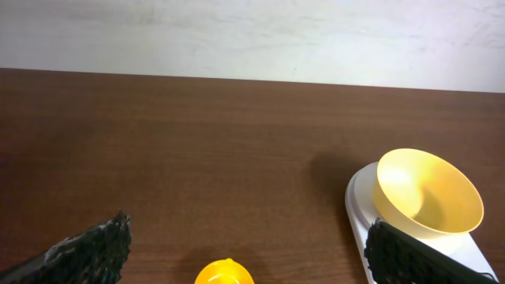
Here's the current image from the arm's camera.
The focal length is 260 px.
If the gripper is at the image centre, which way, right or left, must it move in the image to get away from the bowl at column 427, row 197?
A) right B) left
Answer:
B
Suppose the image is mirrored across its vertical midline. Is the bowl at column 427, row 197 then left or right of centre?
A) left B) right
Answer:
A
